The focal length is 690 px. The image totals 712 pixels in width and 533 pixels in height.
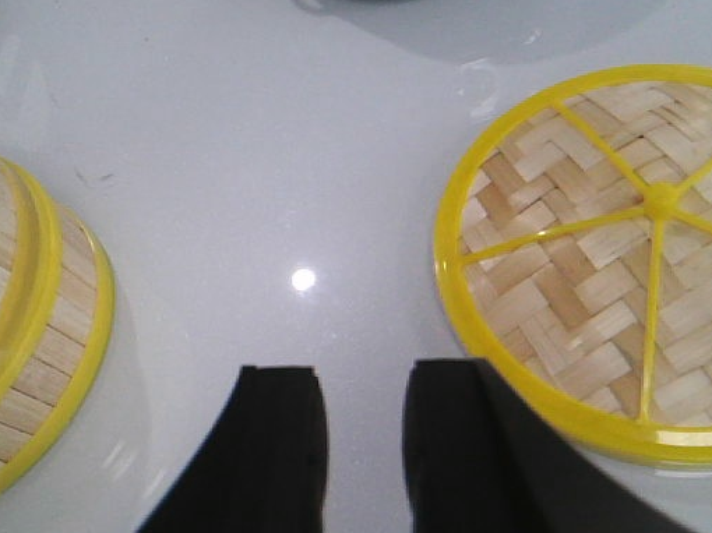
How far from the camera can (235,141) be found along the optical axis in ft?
1.532

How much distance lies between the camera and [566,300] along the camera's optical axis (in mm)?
330

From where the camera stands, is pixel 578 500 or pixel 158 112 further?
pixel 158 112

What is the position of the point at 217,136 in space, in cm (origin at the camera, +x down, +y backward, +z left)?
(-9.1, -47.3, 9.7)

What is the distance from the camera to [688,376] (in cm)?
30.5

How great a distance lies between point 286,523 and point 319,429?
0.025m

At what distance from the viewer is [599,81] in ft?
1.288

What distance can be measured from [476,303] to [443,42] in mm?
207

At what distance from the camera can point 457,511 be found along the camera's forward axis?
0.082 m

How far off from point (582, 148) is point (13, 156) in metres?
0.405

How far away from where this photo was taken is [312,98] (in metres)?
0.469

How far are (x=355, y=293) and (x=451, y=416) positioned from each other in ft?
0.957

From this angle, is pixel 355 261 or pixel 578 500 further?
pixel 355 261

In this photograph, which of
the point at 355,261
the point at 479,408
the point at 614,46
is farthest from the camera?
the point at 614,46

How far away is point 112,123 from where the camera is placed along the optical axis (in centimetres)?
50.4

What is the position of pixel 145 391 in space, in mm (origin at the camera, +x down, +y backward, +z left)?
(70, -392, 118)

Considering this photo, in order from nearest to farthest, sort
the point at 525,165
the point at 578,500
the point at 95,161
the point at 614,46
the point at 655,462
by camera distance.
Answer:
the point at 578,500 → the point at 655,462 → the point at 525,165 → the point at 614,46 → the point at 95,161

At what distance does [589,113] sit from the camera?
1.235ft

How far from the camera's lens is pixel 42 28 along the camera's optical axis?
1.905ft

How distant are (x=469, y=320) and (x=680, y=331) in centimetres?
9.4

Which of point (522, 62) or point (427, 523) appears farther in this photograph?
point (522, 62)

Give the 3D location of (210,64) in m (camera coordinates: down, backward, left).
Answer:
(-0.152, -0.509, 0.110)

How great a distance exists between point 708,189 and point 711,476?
0.130 metres
